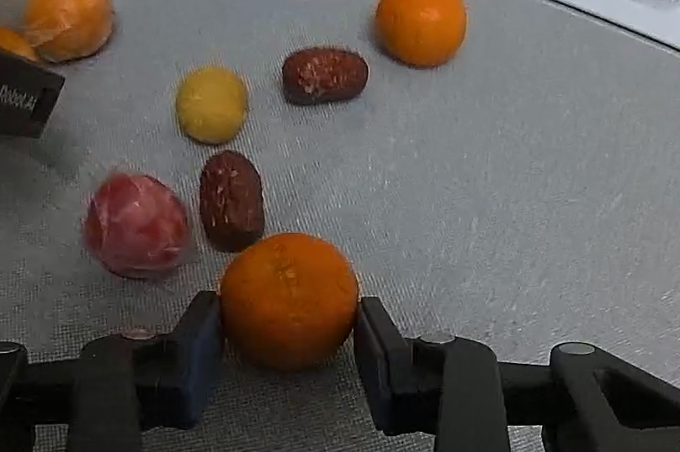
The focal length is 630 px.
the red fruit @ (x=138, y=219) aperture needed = 3.1 cm.
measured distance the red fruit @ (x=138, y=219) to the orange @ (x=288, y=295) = 6.2 cm.
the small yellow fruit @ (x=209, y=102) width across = 2.5 cm.
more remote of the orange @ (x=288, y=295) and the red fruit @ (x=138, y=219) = The red fruit.
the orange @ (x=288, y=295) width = 3.0 cm.
